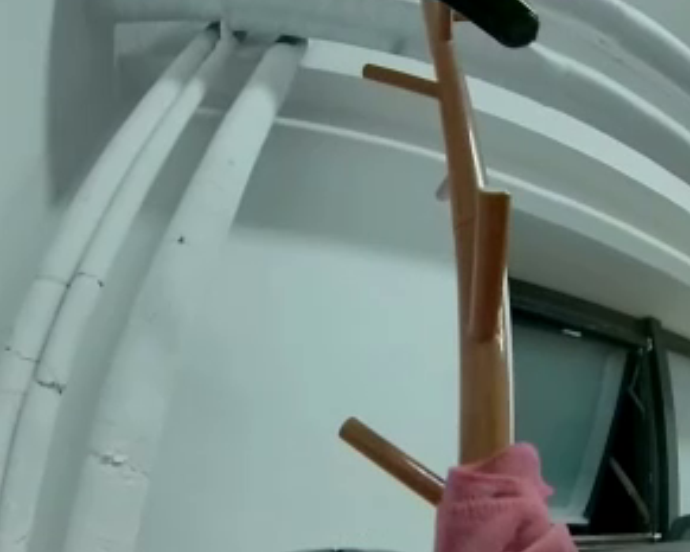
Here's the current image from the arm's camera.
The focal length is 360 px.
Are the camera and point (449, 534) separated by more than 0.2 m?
nope
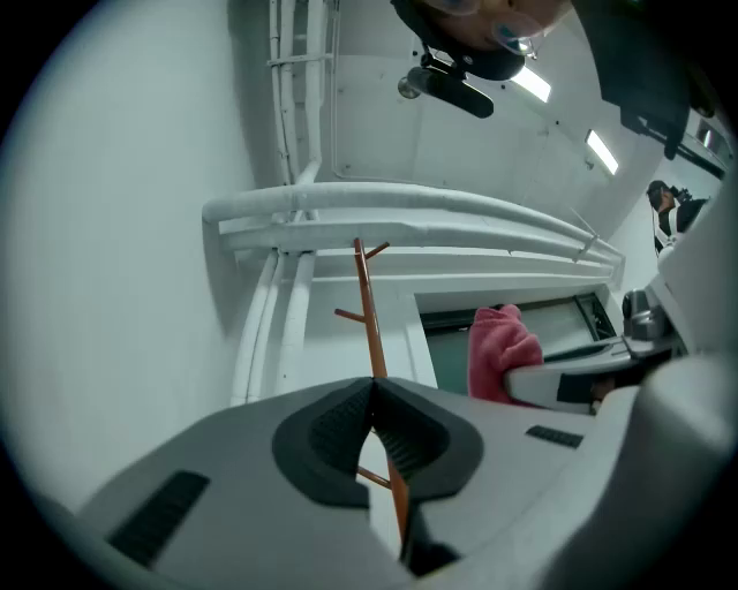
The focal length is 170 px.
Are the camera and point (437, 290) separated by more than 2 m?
nope
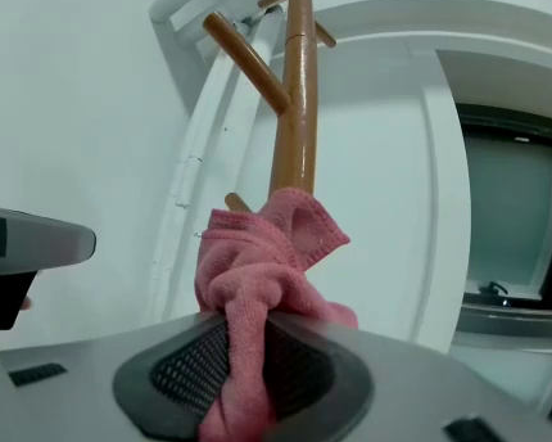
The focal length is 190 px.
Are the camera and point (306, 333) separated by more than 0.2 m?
nope
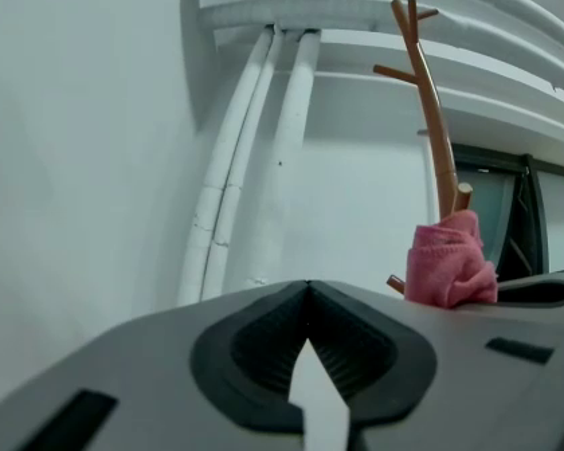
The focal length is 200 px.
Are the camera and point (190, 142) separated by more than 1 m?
nope
